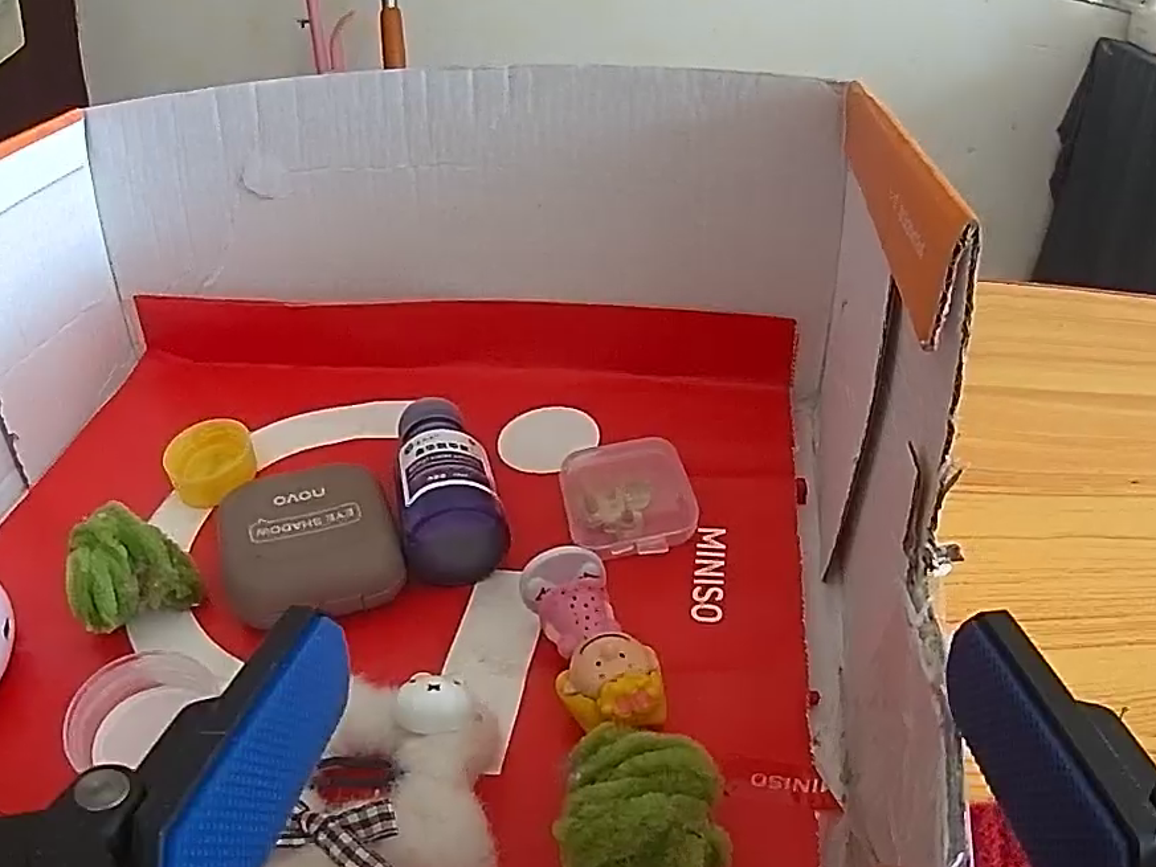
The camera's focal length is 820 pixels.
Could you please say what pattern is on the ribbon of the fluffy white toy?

The ribbon has a black and white checked pattern.

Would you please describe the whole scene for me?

An open cardboard box with pale walls and a red and white base holds a mix of small items, including a bottle, an eye shadow case, a clear plastic case, a little figurine and some fuzzy pieces. Two gripper fingers reach in from the lower left and right. A wooden surface and a pale wall can be seen beyond the box.

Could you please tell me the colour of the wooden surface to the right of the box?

Light yellowish brown

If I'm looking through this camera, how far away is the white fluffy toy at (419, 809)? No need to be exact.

12 centimeters

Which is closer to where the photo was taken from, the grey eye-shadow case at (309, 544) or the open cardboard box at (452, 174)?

the grey eye-shadow case

